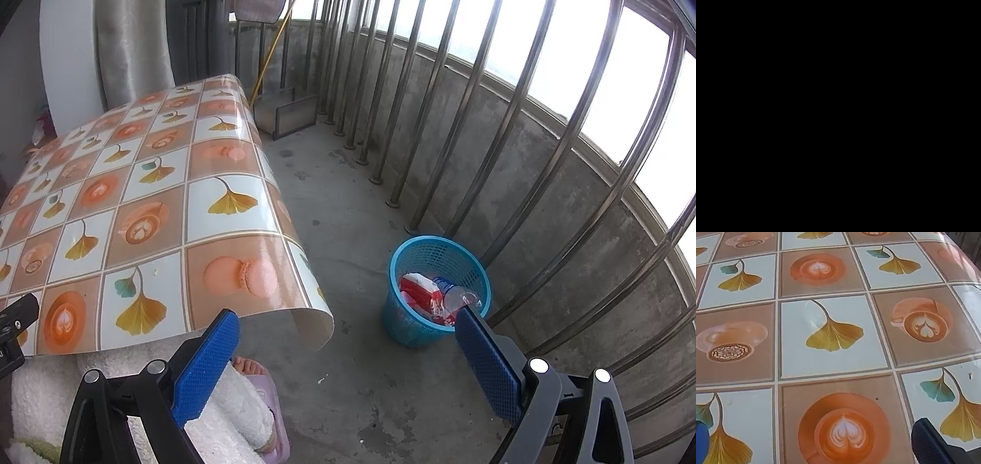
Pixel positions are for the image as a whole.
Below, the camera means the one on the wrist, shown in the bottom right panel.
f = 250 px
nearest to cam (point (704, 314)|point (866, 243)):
point (704, 314)
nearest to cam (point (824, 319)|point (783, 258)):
point (824, 319)
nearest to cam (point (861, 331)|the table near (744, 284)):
point (861, 331)
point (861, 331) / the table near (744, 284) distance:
152 mm
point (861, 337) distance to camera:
235 mm
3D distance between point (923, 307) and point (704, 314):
239 mm
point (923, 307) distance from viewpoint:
259 mm
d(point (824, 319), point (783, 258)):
126 mm
